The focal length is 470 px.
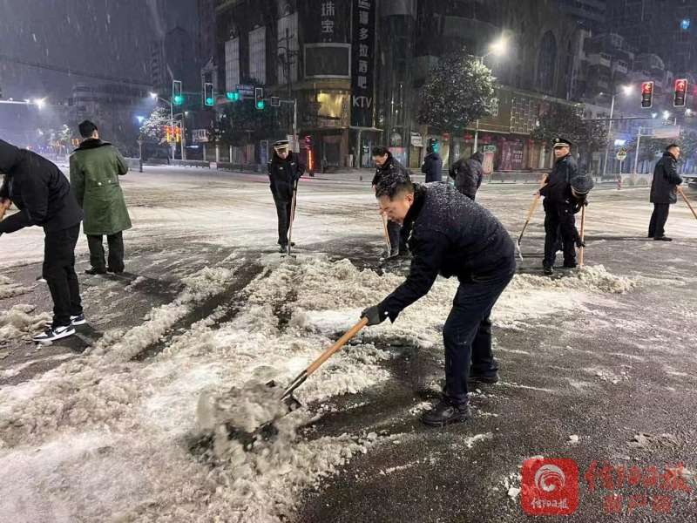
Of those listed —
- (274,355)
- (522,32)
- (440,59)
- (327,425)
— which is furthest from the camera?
(522,32)

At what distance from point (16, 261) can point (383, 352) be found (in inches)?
234

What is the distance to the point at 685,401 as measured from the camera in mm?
3309

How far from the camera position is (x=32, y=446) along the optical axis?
2689 millimetres

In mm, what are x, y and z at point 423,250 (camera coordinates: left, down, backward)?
(-422, -61, -2621)

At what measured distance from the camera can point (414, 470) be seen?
8.36ft

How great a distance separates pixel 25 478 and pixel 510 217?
1221 cm

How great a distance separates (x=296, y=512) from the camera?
2219 millimetres

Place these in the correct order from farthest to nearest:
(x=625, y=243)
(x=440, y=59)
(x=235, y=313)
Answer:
(x=440, y=59) > (x=625, y=243) > (x=235, y=313)

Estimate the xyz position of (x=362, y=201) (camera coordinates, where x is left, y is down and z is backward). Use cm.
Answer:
(-49, -215, -1689)

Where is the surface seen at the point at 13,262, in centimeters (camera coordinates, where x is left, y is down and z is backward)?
(487, 2, -681)

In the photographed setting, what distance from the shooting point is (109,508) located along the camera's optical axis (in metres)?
2.23

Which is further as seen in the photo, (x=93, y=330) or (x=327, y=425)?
(x=93, y=330)

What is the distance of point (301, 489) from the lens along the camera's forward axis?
237 cm

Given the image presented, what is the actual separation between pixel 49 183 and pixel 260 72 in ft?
167

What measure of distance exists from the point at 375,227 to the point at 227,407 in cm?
811

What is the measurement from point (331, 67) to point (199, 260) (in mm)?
37589

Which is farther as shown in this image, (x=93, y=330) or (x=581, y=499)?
(x=93, y=330)

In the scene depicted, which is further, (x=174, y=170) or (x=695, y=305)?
(x=174, y=170)

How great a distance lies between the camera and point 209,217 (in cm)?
1177

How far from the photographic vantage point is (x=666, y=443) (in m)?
2.81

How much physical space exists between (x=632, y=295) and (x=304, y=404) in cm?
467

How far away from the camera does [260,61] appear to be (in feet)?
164
